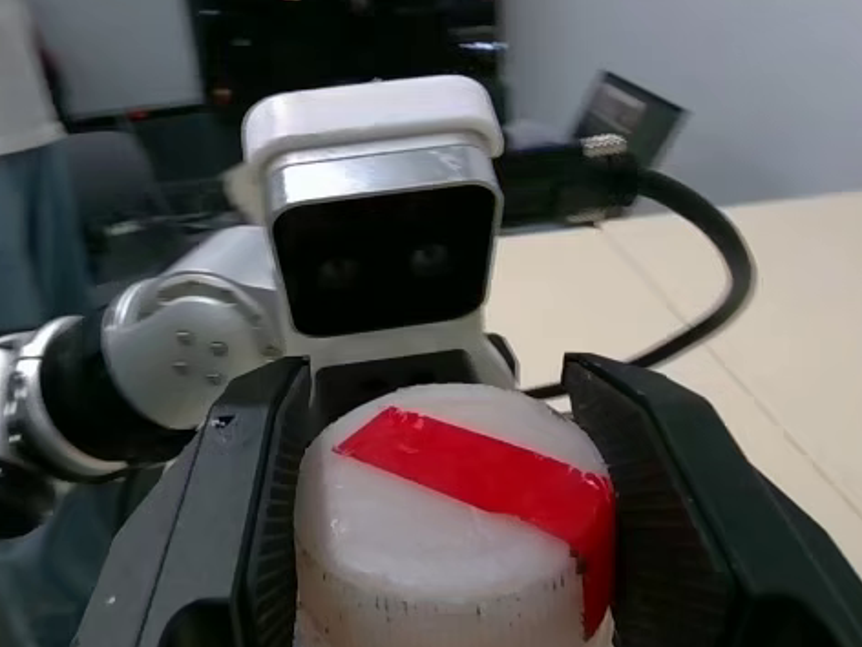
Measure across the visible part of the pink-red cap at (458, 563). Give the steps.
True span ≈ 3.5 cm
Edges: (298, 569), (614, 559)
Span in pixels = √((614 − 298)² + (569 − 559)²) = 316 px
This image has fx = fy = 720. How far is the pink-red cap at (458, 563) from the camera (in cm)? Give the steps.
Distance from the camera = focal length × true span ÷ span in pixels = 720 × 3.5 ÷ 316 = 8.0 cm
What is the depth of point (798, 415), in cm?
42.5
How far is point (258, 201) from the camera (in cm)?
12.9
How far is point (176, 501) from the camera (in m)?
0.07
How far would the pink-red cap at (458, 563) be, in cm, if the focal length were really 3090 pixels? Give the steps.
Distance from the camera = focal length × true span ÷ span in pixels = 3090 × 3.5 ÷ 316 = 34.2 cm
